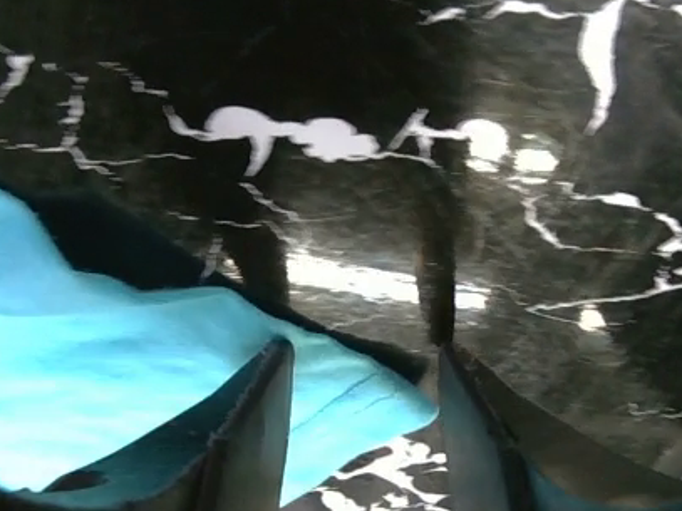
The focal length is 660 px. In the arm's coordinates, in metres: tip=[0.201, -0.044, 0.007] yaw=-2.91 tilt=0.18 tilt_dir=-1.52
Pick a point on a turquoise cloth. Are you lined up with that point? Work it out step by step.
Turquoise cloth: at (0, 362)
Going straight down, the gripper lands at: (362, 353)
Error right in the picture ~ -0.079 m
Error up in the picture ~ 0.006 m
Picture right, in the arm's axes = (cos(yaw), sin(yaw)) = (cos(-2.91), sin(-2.91)) = (-0.973, -0.230)
Picture up, in the arm's axes = (-sin(yaw), cos(yaw)) = (0.230, -0.973)
Move = error right * picture right + error up * picture up = -0.079 * (-0.973, -0.230) + 0.006 * (0.230, -0.973) = (0.078, 0.012) m
New position = tip + move = (0.201, -0.044) + (0.078, 0.012) = (0.279, -0.032) m
Length of the move = sqrt(0.078**2 + 0.012**2) = 0.079 m
Lined up (within 0.02 m)? 0.079 >= 0.02, so no
